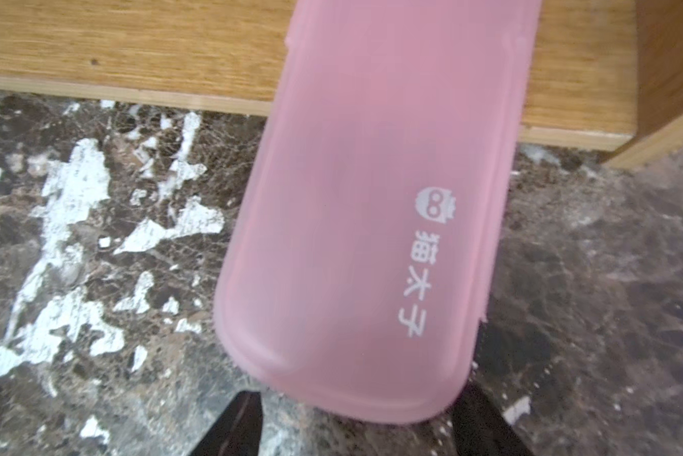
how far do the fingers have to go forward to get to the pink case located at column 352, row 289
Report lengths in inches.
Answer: 0.5
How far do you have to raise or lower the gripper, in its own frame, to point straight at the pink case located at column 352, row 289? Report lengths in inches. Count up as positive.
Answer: 1.1
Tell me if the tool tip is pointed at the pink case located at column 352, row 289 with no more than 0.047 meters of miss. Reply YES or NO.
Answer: YES.
